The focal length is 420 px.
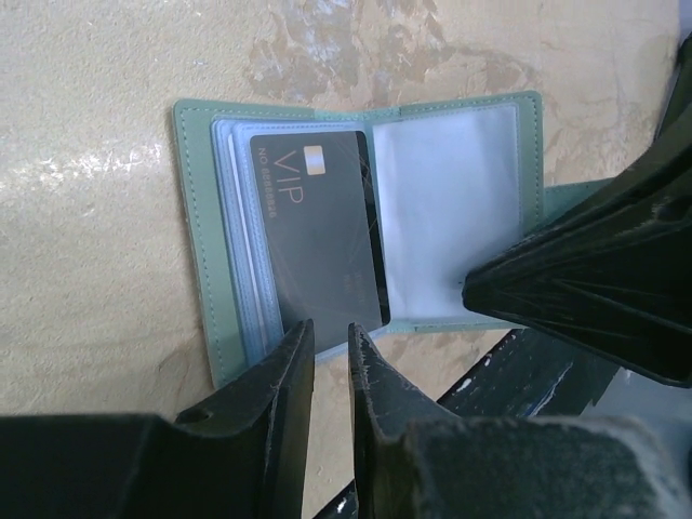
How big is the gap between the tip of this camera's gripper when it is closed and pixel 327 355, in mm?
27

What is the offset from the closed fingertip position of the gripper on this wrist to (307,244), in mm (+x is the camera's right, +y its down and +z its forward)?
(-9, -31, 15)

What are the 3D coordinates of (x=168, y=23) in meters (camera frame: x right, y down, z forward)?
(-0.062, -0.080, 0.140)

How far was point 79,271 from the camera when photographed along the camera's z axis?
127 mm

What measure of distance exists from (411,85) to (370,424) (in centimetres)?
18.9

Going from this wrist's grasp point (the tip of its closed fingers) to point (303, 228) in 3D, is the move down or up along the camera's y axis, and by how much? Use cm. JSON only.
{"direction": "up", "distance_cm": 3.8}

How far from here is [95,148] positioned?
0.13 m

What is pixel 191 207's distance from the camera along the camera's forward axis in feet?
0.47

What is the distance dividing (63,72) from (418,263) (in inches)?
5.61

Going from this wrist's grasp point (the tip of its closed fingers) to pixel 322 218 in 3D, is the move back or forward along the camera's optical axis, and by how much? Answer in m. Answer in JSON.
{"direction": "forward", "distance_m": 0.019}

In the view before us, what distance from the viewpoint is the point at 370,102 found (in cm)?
19.8

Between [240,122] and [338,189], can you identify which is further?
[338,189]

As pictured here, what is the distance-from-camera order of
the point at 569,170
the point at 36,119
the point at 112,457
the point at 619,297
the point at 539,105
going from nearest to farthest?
the point at 112,457 < the point at 36,119 < the point at 619,297 < the point at 539,105 < the point at 569,170

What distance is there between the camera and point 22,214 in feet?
0.39

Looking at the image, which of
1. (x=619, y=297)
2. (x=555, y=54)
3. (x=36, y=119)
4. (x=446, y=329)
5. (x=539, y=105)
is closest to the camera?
(x=36, y=119)

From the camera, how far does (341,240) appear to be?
0.566 ft

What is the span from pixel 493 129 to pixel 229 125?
0.10 m

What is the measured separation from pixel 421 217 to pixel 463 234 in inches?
0.75

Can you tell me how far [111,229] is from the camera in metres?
0.13

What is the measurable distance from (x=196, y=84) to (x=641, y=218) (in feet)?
0.50

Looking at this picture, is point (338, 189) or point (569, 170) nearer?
point (338, 189)

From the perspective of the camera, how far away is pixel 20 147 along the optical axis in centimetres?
11.7

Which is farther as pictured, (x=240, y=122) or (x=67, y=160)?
(x=240, y=122)

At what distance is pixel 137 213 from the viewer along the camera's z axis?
137 mm

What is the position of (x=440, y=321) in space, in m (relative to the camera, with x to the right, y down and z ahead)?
(0.040, 0.027, 0.191)

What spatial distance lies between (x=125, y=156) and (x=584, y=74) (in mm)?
358

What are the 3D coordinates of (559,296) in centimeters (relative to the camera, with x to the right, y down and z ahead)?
(7.6, 1.2, 15.4)
